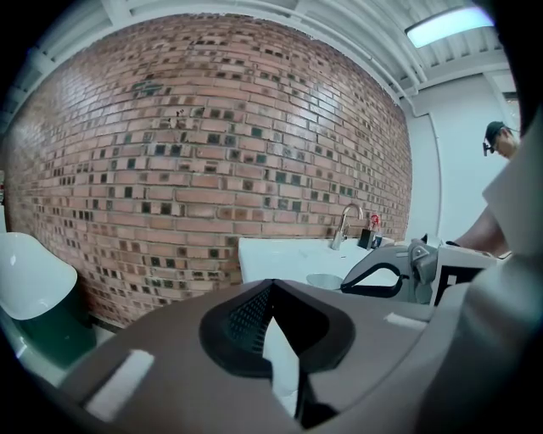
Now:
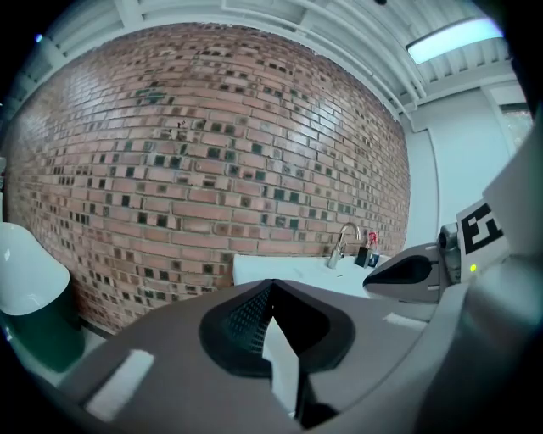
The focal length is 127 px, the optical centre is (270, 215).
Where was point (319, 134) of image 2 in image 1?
[318, 117]
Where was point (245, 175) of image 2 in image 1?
[246, 158]
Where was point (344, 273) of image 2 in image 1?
[347, 254]
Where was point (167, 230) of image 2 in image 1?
[171, 217]
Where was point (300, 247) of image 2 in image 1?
[304, 229]
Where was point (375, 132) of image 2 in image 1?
[375, 116]
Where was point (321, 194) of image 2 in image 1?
[322, 176]
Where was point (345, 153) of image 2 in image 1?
[346, 135]
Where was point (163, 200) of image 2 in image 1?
[166, 188]
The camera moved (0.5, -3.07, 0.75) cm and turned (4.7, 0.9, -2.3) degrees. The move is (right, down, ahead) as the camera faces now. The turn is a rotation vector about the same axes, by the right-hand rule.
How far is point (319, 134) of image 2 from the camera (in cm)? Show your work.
Match in image 1: (318, 117)
Lens distortion: too large to triangulate
Depth ≈ 61.6 cm
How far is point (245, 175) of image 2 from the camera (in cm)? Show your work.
Match in image 1: (246, 158)
Lens distortion: small
With the camera's turn undone = (246, 158) rotated by (-4.7, -0.9, 2.3) degrees = (247, 169)
Parallax in y = 169 - 175 = -6 px, too small to triangulate
Depth ≈ 51.5 cm
